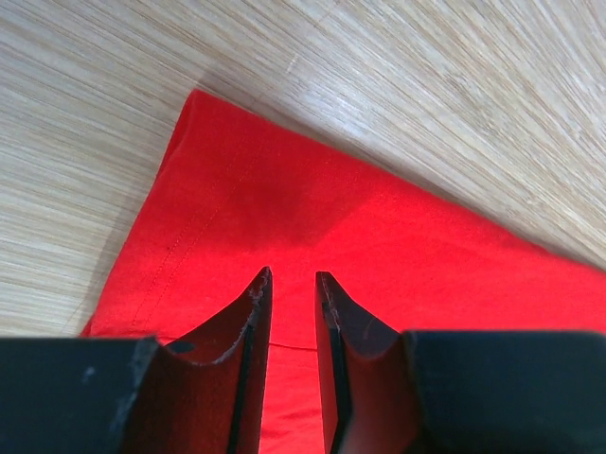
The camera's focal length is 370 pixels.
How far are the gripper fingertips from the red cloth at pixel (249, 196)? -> 36 millimeters
